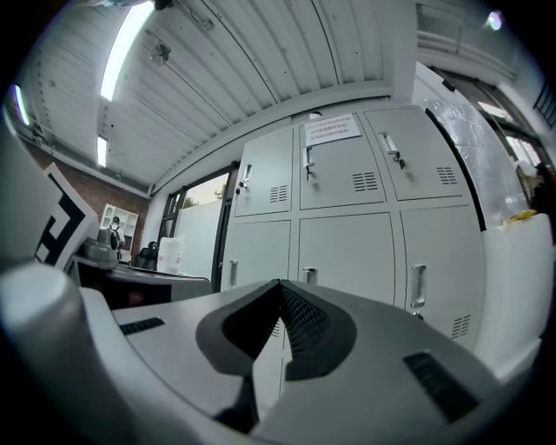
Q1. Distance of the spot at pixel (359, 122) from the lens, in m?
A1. ~0.410 meters.

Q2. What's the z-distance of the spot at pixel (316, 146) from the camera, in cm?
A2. ~46.6 centimeters.

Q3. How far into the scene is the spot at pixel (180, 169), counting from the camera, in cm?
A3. ~228.9 centimeters.

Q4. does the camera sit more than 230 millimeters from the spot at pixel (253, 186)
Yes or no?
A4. Yes.

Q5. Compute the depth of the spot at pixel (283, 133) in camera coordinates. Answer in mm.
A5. ~572 millimeters.

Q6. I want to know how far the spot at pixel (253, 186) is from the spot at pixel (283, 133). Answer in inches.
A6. ~12.0 inches.

